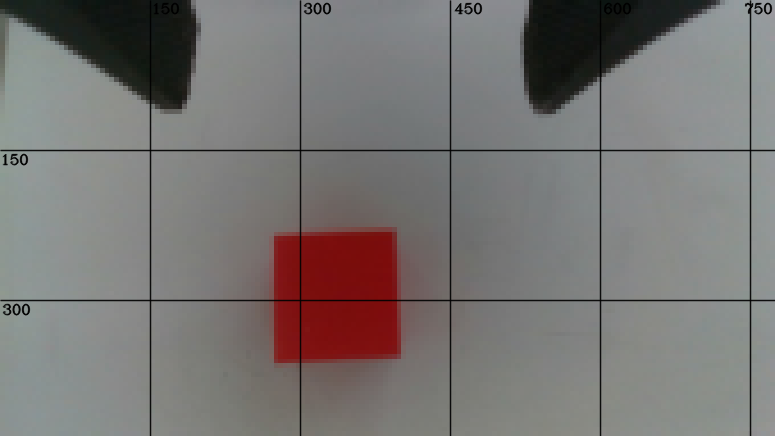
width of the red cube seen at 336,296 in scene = 5 cm
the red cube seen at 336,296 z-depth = 21 cm
